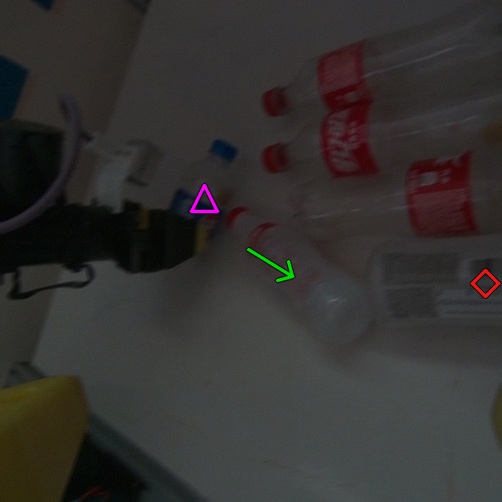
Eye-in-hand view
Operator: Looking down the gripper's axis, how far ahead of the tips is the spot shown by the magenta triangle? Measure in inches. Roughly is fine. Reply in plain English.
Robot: Around 14 inches forward.
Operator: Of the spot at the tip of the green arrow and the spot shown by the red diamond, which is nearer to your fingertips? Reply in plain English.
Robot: Pretty sure it's the spot shown by the red diamond.
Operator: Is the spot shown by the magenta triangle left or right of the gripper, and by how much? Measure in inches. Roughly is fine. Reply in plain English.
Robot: About 4 inches to the left.
